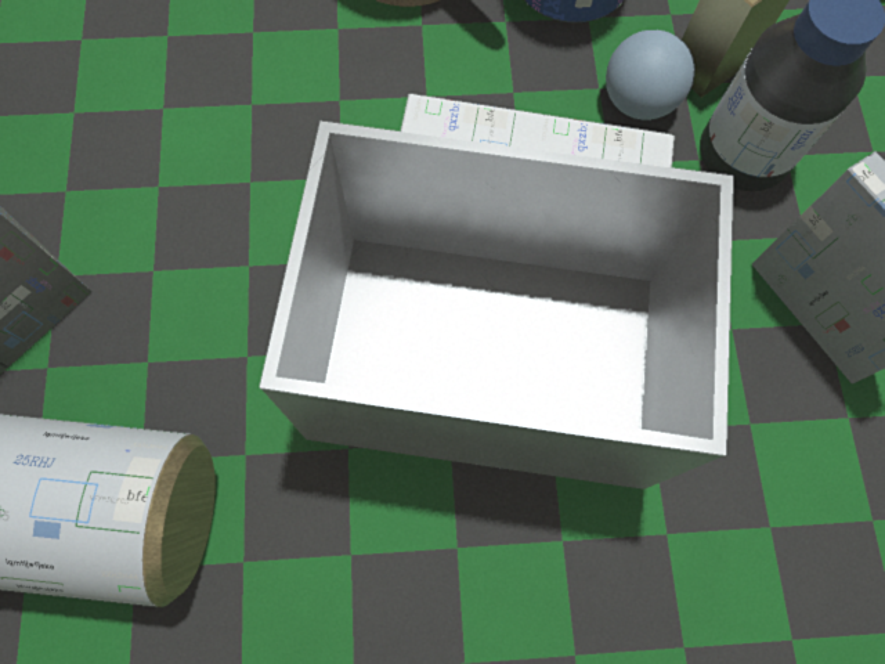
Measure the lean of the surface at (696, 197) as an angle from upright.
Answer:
0°
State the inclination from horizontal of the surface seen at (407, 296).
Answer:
0°
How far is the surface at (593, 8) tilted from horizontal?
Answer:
90°
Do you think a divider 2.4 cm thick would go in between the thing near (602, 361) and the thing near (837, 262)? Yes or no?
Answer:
yes
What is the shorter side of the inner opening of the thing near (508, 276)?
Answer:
9.5 cm
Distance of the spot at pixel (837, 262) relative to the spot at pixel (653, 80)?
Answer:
12.0 cm
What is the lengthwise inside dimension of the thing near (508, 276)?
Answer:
14.5 cm
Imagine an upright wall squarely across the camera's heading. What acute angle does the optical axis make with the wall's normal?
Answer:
72°
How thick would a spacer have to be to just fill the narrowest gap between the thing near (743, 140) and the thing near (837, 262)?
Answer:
3.3 cm
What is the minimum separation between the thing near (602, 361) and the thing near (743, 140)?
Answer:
6.5 cm
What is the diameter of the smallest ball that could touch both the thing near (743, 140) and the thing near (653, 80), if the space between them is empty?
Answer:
1.6 cm
